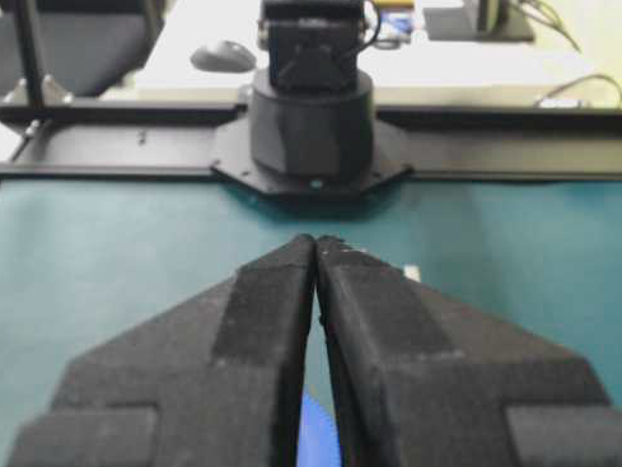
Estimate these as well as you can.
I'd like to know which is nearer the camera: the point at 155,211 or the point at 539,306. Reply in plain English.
Going with the point at 539,306.
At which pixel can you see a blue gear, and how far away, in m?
316,451, 0.480 m
